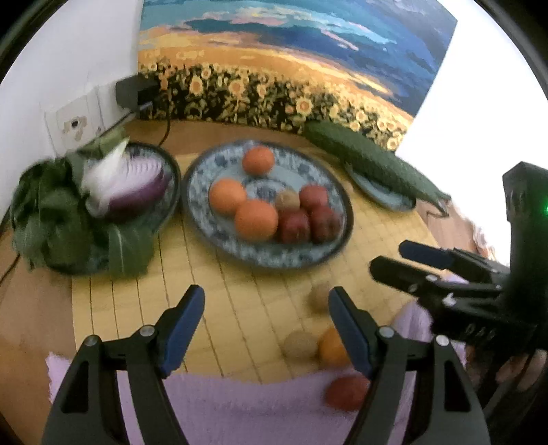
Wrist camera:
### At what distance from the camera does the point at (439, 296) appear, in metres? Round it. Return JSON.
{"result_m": 0.09}

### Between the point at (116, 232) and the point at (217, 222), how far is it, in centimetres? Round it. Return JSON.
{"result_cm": 9}

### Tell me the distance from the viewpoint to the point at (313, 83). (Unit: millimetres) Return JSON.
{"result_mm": 257}

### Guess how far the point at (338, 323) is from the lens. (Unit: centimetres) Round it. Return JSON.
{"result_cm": 9}

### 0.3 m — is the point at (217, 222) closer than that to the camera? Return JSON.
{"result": true}

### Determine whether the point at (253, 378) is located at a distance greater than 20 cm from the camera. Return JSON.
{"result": false}

